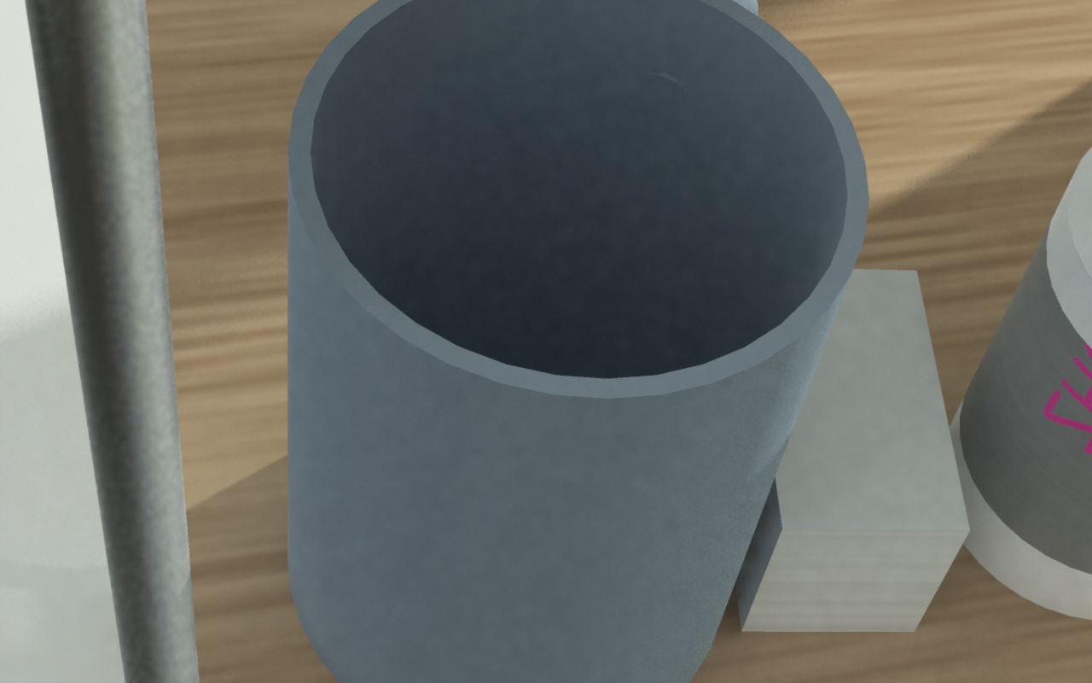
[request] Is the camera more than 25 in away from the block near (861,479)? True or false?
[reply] False.
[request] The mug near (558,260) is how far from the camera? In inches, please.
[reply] 13.6 in.
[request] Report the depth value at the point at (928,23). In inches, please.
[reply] 17.6 in.
